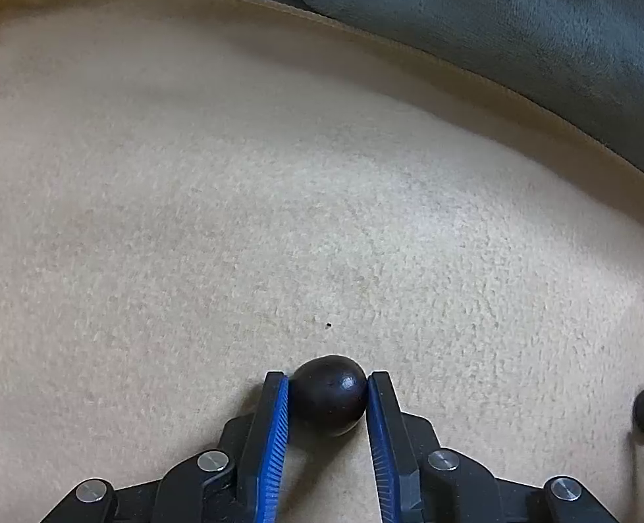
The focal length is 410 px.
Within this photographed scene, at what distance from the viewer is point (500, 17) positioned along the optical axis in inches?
5.39

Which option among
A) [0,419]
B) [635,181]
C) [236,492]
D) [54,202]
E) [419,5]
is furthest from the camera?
[635,181]

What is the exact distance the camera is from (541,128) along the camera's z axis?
19.8 centimetres

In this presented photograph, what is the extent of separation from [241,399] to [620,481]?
19.9 cm

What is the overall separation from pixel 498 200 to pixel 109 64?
18.8cm

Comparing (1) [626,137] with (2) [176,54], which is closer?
(2) [176,54]

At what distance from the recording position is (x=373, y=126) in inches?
6.69

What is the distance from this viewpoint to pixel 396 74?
184 millimetres

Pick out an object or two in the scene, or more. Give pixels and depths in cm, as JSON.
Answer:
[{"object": "dark purple fruit", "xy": [330, 394], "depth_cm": 11.2}, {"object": "tan blanket", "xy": [139, 238], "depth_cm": 12.8}]

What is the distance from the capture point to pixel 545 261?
17.4cm

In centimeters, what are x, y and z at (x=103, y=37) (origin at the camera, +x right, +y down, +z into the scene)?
(-10.2, -10.5, 14.7)

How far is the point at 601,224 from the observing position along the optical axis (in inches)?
7.75

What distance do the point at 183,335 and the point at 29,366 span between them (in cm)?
5.6

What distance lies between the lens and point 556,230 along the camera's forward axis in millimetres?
182

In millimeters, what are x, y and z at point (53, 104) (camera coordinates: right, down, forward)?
(-112, -67, 133)

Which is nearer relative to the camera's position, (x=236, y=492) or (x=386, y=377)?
(x=236, y=492)

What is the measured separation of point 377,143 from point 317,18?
73 mm

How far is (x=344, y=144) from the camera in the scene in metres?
0.163
